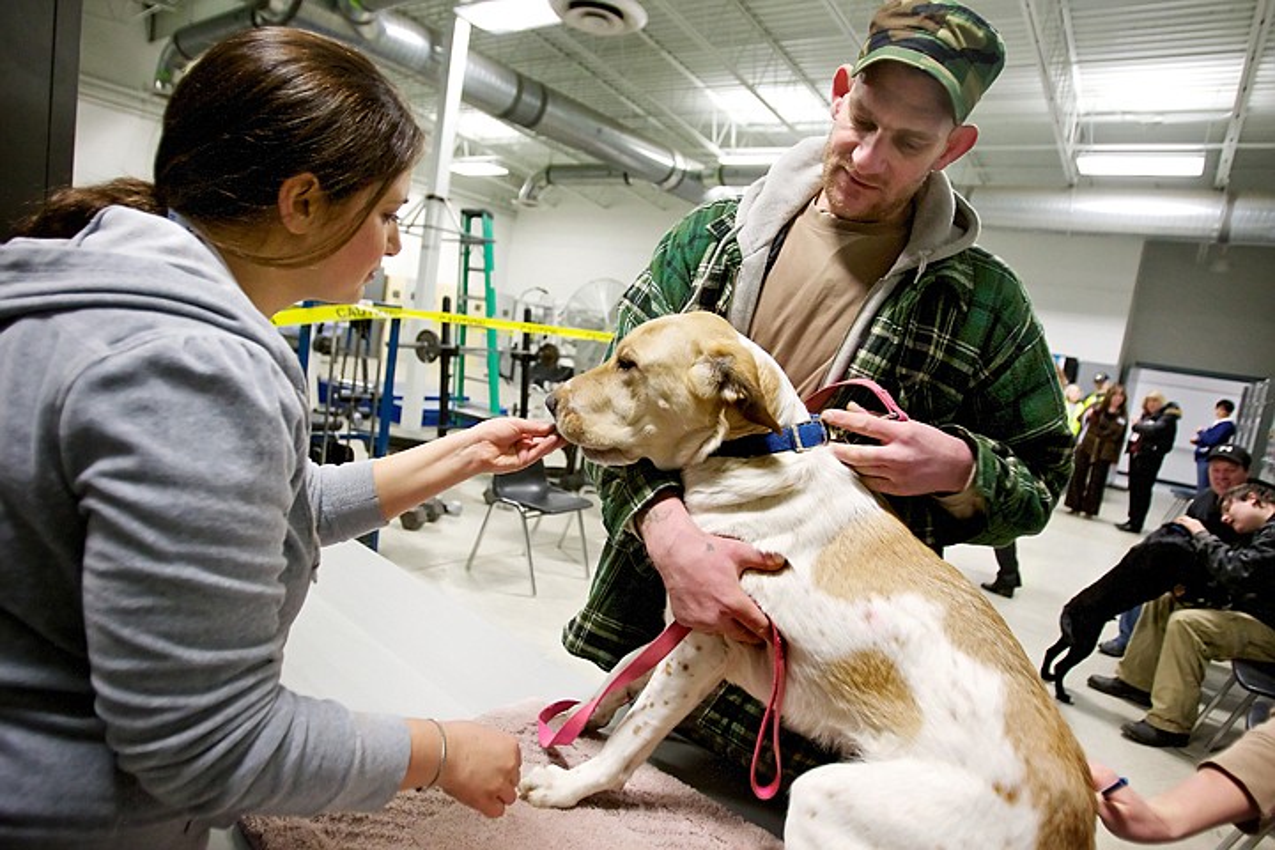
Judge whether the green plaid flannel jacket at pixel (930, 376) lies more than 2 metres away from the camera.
no
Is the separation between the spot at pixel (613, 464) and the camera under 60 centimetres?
no
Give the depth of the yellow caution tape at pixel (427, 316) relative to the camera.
306.4 centimetres
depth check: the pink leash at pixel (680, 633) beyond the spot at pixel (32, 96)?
no
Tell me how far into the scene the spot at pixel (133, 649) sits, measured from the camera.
62.6 centimetres
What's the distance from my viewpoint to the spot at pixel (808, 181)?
125.9 centimetres
